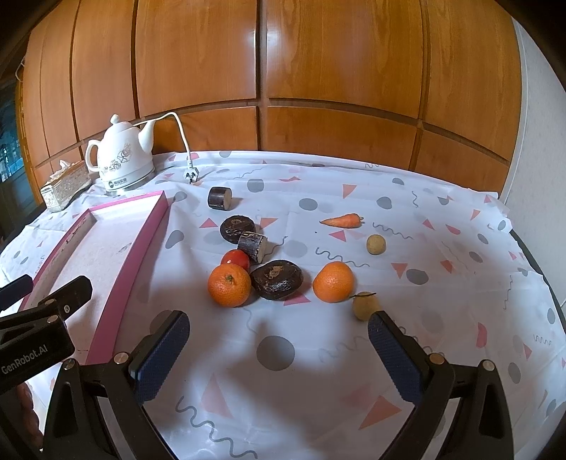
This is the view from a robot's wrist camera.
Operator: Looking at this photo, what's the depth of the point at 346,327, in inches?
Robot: Roughly 7 in.
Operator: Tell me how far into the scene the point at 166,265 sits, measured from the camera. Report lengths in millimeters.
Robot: Roughly 225 mm.
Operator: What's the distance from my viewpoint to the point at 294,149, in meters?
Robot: Roughly 0.49 m.
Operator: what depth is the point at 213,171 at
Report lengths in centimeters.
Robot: Roughly 47 cm.
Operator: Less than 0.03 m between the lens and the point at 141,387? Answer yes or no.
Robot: No.
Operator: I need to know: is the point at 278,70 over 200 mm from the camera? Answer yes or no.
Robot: Yes.
